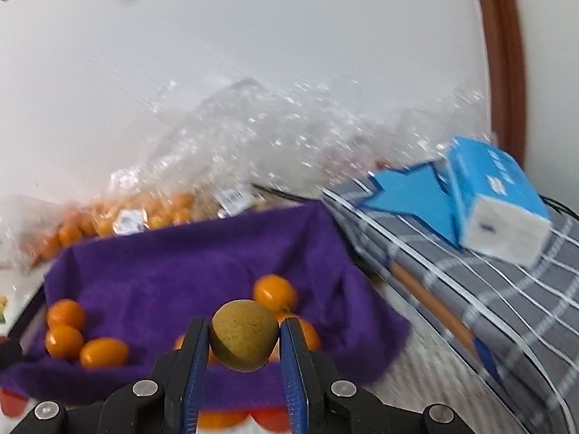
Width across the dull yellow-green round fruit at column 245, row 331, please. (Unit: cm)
2.4cm
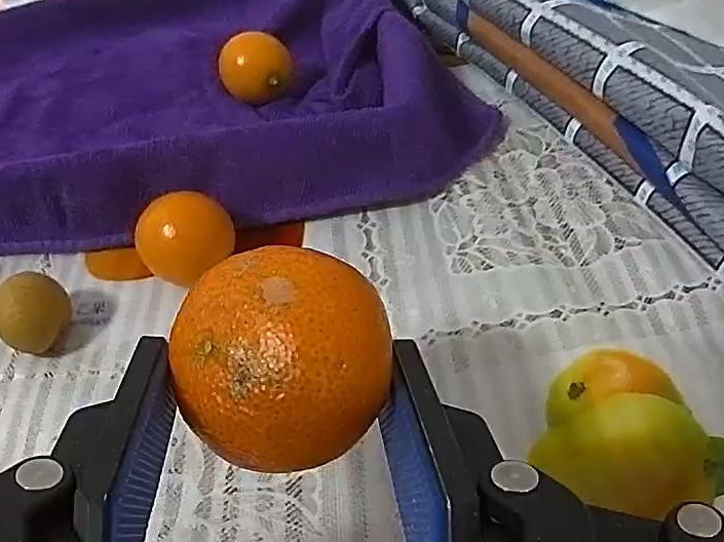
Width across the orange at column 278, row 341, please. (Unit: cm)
3.7cm
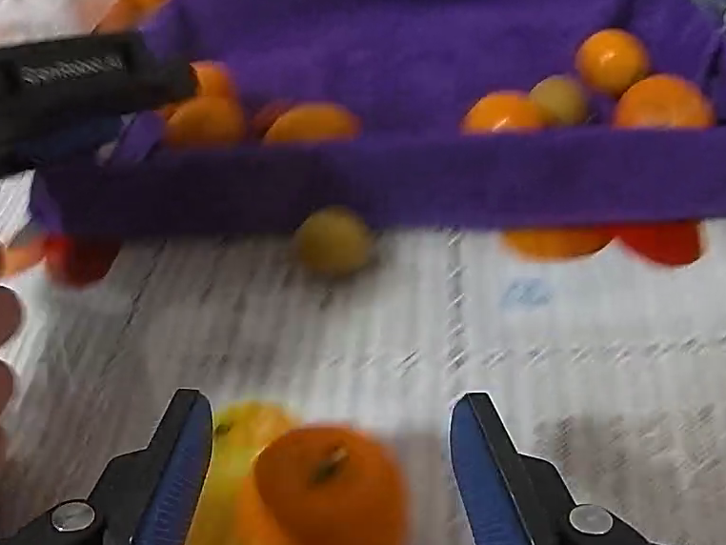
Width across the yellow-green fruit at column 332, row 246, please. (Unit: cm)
2.8cm
